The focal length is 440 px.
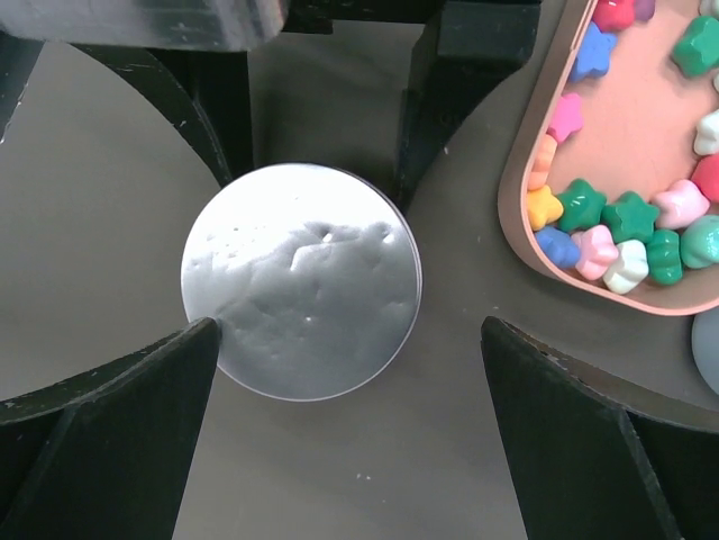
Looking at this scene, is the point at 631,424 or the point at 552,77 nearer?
the point at 631,424

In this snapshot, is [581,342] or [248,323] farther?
[581,342]

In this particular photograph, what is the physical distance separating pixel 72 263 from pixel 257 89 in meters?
0.128

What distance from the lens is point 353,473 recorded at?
8.85 inches

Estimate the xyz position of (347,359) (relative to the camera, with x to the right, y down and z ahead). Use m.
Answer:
(-0.004, 0.029, 0.149)

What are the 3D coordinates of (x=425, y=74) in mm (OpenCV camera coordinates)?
(18, -54, 118)

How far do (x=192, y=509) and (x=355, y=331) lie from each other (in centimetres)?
15.8

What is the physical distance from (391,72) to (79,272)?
0.184 meters

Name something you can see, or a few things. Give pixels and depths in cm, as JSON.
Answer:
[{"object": "tray", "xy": [511, 186], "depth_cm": 18.2}]

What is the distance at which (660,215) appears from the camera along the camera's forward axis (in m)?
0.195

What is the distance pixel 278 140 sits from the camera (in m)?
0.213

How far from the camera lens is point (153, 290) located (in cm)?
22.1

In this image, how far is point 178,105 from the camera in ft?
0.464

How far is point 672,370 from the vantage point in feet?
0.703

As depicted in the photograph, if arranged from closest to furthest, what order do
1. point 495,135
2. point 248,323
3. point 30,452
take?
point 30,452
point 248,323
point 495,135

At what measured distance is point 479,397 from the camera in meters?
0.219

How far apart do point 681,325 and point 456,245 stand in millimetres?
117

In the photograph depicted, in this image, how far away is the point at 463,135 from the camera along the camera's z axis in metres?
0.208
